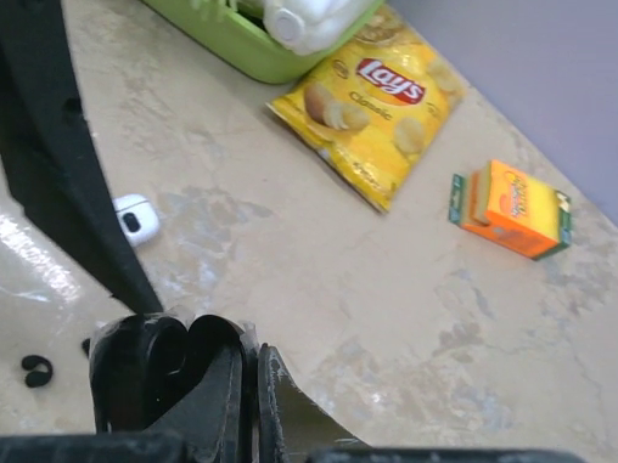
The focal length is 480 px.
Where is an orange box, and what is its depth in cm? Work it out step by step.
Pixel: (501, 204)
Endpoints: (453, 182), (569, 234)
Apparent span = √((569 - 453)² + (234 - 182)²) = 127 px
Physical span ≈ 14.3 cm
Distance from the camera = focal length × physical span / apparent span = 480 × 14.3 / 127 = 54.0 cm
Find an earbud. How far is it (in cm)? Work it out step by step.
Pixel: (39, 378)
Endpoints: (37, 355), (37, 387)
Apparent span = 387 - 355 = 32 px
Physical span ≈ 2.5 cm
Distance from the camera = focal length × physical span / apparent span = 480 × 2.5 / 32 = 37.5 cm
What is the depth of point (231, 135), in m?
0.498
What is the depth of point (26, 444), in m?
0.034
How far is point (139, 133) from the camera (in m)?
0.467
